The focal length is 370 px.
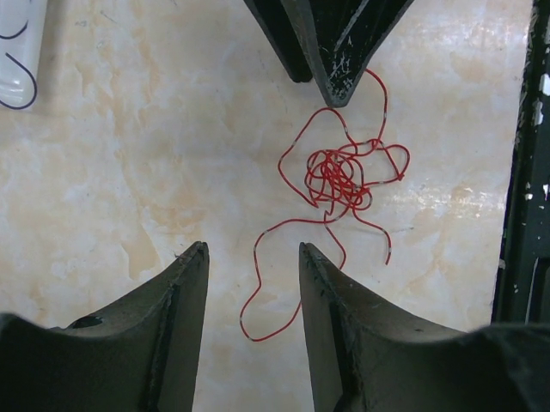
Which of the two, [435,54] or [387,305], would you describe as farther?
[435,54]

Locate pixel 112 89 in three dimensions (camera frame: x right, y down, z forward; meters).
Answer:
(-0.127, -0.091, 0.281)

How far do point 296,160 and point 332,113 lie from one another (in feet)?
0.127

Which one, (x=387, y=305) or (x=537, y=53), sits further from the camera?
(x=537, y=53)

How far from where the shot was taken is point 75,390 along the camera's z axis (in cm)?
4.5

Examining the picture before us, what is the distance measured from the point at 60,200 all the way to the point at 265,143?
17.8cm

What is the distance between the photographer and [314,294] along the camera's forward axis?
0.110m

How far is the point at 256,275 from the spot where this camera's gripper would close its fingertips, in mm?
117

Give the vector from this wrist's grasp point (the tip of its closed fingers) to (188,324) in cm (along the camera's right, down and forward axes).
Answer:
(-1.5, 1.3, -4.8)

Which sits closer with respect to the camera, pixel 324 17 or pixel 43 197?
pixel 324 17

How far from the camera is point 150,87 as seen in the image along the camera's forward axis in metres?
0.274

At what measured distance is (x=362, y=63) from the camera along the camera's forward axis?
174mm

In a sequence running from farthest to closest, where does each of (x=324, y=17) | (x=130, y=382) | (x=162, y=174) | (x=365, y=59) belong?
1. (x=162, y=174)
2. (x=365, y=59)
3. (x=324, y=17)
4. (x=130, y=382)

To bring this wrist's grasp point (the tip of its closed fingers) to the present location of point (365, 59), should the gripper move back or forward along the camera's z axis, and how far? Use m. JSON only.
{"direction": "forward", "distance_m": 0.025}

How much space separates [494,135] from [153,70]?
234 millimetres

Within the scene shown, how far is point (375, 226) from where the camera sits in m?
0.244

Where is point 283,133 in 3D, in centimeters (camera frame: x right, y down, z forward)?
(0.5, -4.9, 25.4)

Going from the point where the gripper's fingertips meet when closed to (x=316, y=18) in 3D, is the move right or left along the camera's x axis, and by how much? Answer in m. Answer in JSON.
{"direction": "right", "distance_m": 0.025}

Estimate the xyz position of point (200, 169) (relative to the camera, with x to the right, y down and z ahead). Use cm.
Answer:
(-5.4, -2.7, 26.8)

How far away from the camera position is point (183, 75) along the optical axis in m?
0.268

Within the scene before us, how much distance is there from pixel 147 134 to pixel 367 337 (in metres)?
0.253

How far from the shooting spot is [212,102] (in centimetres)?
26.4

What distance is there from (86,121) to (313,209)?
193mm

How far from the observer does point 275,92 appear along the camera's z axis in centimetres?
25.4

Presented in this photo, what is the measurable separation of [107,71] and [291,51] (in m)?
0.165

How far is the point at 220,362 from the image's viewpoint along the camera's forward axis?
0.270 meters

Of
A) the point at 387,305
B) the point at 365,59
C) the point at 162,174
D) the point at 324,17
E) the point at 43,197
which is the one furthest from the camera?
the point at 43,197
